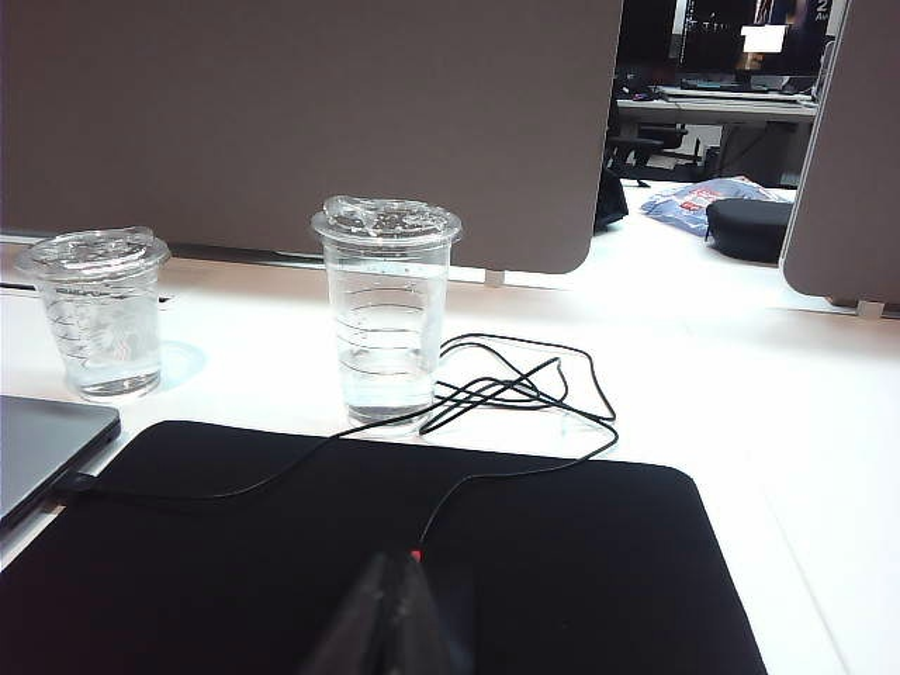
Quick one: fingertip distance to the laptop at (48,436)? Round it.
0.38 metres

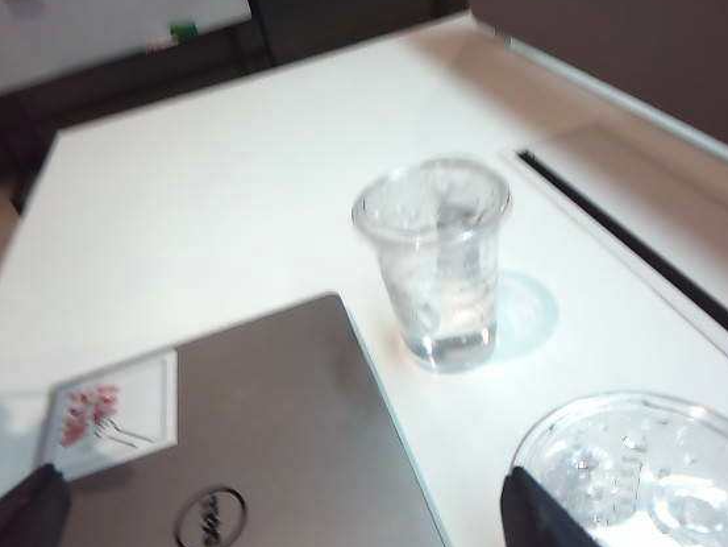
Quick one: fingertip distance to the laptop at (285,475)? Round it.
0.27 metres

